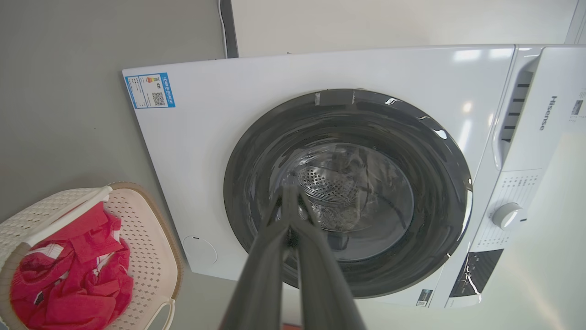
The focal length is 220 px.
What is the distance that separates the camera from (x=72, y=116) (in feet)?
1.215

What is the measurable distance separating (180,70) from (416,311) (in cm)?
86.7

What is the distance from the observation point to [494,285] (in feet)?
1.816

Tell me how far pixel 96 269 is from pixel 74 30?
1.405 feet

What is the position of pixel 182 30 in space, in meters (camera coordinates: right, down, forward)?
(-0.314, -0.416, 0.624)

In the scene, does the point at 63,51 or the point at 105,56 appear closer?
the point at 63,51

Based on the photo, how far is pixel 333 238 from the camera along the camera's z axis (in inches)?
20.99

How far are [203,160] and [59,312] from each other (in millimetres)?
344

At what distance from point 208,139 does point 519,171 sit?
23.76 inches

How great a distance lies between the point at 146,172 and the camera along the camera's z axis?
53.0cm

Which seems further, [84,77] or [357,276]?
[357,276]

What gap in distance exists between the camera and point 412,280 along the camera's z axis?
18.22 inches

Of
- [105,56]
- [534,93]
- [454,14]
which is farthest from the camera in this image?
[454,14]

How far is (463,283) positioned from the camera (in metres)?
0.514

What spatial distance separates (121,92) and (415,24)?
2.401 ft

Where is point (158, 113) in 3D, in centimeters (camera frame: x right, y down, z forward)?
(-28.5, -13.1, 46.9)

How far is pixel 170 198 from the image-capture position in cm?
56.6

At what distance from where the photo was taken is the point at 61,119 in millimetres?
355

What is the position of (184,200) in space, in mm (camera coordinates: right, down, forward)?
(-272, 65, 560)

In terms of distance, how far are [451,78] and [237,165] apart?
0.400 meters

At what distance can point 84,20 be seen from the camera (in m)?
0.374

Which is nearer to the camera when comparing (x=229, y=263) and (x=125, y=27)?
(x=125, y=27)

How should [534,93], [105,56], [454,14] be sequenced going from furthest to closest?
1. [454,14]
2. [105,56]
3. [534,93]
